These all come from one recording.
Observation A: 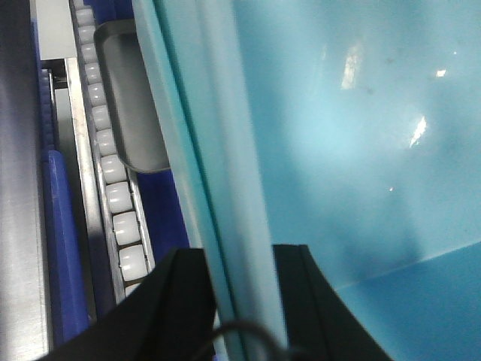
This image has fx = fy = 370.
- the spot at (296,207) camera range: 21.7 cm
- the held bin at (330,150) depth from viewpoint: 21.4 cm
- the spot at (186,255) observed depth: 10.0 cm
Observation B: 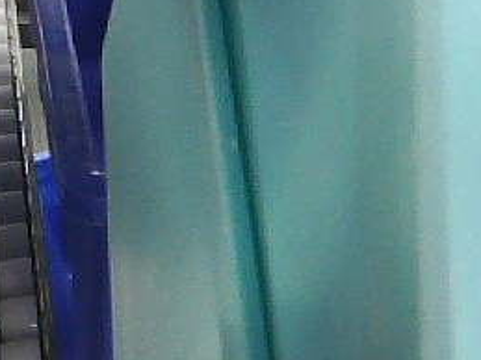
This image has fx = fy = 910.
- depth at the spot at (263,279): 11.6 cm
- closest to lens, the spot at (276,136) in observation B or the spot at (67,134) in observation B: the spot at (276,136) in observation B
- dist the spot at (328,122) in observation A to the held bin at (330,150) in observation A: 1.7 cm
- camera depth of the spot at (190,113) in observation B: 14.4 cm
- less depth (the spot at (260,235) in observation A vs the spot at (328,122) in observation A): the spot at (260,235) in observation A
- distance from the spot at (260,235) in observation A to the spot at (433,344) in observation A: 17.5 cm
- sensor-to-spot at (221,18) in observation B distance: 12.9 cm
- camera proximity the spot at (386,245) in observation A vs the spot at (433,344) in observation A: the spot at (433,344) in observation A
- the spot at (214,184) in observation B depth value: 12.8 cm
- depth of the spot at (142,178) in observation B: 19.7 cm
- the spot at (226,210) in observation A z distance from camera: 7.8 cm
